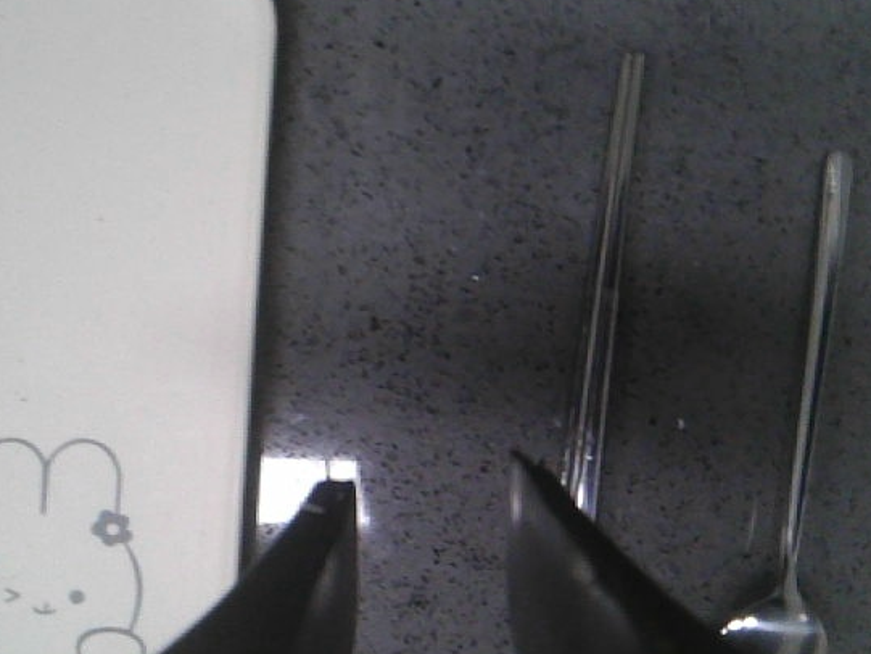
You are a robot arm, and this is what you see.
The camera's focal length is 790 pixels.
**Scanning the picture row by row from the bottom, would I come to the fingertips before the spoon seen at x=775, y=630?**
No.

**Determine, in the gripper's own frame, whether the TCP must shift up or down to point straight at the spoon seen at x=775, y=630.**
Go down.

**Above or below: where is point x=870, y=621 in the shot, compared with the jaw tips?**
Point x=870, y=621 appears below the jaw tips in the shot.

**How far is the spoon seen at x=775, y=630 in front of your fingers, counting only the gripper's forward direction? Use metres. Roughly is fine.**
The spoon seen at x=775, y=630: 0.11 metres.

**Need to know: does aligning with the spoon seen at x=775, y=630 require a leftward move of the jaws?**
No

